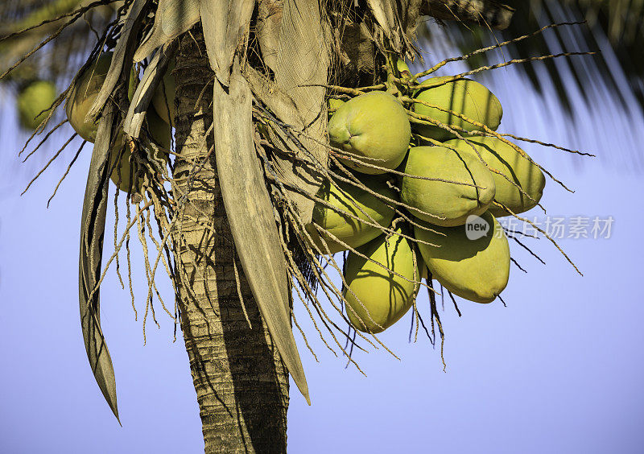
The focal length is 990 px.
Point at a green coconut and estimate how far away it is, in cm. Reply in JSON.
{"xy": [381, 282], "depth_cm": 218.0}
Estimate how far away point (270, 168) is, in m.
2.011
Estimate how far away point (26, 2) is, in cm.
289.8
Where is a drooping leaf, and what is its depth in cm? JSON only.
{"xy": [253, 216], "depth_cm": 191.2}
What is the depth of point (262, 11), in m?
2.069
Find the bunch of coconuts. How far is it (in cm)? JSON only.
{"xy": [421, 196], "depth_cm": 211.5}
